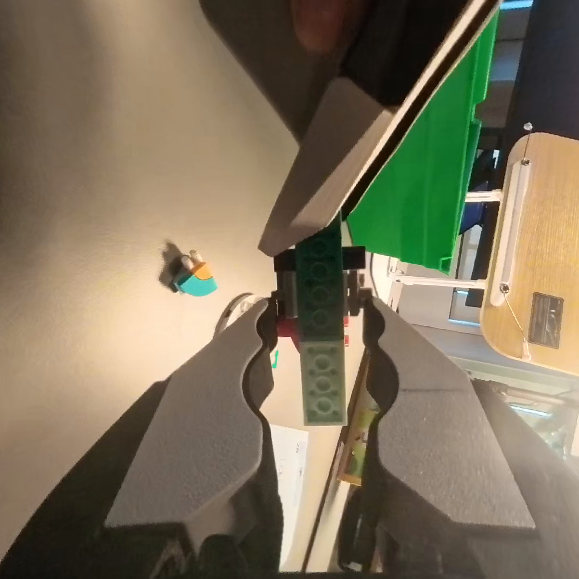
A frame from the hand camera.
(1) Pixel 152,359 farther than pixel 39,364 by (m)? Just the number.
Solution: 0.043
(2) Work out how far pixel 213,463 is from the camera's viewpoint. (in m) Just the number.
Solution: 0.071
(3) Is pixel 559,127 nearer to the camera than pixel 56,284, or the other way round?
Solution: pixel 56,284
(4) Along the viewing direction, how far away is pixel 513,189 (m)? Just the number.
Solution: 0.525
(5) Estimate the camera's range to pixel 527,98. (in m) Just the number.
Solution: 1.316
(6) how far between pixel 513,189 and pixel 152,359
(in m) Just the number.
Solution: 0.536
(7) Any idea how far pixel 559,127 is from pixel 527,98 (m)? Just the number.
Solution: 0.160
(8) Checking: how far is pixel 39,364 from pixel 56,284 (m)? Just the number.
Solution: 0.025
